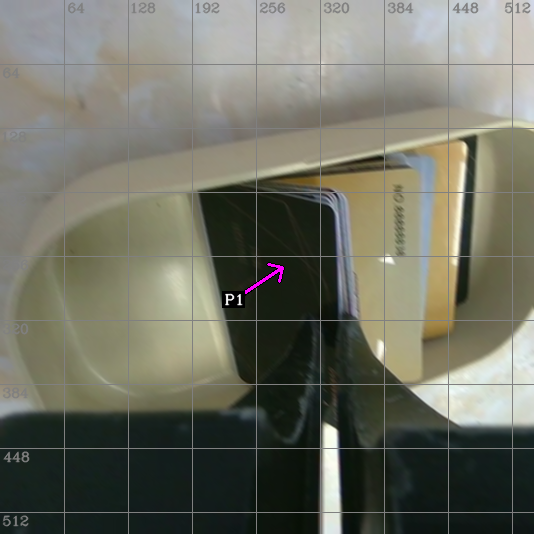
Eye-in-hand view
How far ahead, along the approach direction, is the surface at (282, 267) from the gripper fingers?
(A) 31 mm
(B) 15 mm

B

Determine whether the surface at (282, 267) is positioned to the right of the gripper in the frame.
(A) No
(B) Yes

A

